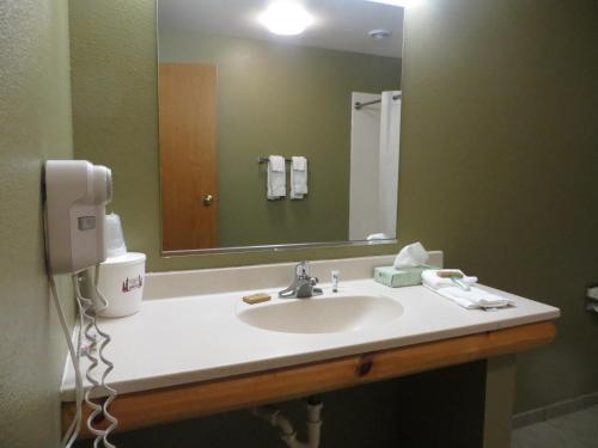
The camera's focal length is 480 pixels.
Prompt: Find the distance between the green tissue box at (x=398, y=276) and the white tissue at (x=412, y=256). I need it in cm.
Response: Approximately 10.9 cm.

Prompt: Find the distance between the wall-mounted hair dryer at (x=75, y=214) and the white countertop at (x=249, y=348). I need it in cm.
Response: Approximately 49.9 cm.

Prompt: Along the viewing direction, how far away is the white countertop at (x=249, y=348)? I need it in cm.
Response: Approximately 113.4 cm.

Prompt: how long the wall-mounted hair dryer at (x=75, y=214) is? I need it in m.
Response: Approximately 0.197 m.

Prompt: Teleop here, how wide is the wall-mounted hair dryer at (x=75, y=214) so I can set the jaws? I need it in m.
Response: Approximately 0.104 m.

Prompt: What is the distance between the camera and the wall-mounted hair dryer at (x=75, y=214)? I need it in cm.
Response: Approximately 85.8 cm.

